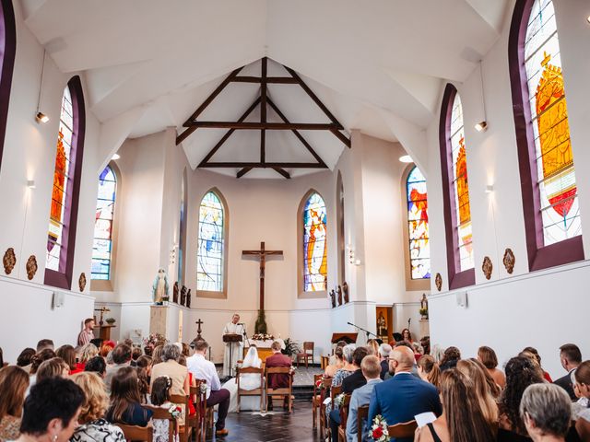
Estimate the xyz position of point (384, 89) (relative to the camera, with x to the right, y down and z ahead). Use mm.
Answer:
(1856, -2713, 11102)

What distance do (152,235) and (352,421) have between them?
1114 centimetres

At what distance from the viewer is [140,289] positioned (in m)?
14.4

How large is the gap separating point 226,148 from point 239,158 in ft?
2.04

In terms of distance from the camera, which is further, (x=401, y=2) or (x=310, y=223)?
(x=310, y=223)

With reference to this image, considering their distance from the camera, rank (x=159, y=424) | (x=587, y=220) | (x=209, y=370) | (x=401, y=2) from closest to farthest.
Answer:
(x=159, y=424), (x=587, y=220), (x=209, y=370), (x=401, y=2)

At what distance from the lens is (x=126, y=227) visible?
49.3 ft

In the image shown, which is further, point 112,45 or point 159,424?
point 112,45

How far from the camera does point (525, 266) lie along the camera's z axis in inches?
291

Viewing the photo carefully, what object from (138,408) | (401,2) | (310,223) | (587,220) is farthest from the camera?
(310,223)

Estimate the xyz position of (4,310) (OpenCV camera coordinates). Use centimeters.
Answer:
(-394, 122, 728)

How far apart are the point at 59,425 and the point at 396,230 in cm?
1410

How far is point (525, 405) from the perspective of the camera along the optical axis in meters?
2.20

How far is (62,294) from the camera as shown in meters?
9.21

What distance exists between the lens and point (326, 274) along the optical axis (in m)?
18.7

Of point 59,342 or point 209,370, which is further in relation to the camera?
point 59,342

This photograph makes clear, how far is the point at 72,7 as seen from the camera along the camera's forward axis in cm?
778

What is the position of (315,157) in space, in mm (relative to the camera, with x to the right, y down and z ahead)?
(717, -2182, 18578)

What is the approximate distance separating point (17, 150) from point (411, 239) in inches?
429

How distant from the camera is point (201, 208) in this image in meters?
18.9

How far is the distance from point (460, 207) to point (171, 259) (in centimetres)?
808

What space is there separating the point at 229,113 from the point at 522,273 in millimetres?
11575

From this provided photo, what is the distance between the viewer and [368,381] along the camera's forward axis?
4516 millimetres
